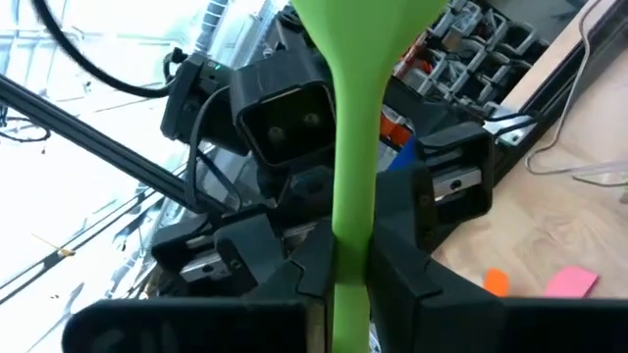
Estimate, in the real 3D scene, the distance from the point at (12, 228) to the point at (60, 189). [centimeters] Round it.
Approximately 54 centimeters.

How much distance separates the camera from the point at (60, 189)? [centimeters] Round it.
Its depth is about 309 centimeters.

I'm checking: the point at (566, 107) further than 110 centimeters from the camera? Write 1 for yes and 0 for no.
0

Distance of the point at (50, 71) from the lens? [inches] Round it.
It's about 101 inches away.

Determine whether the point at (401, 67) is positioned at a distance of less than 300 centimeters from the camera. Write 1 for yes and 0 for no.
1

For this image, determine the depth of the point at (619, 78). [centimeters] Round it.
I'd estimate 42 centimeters.

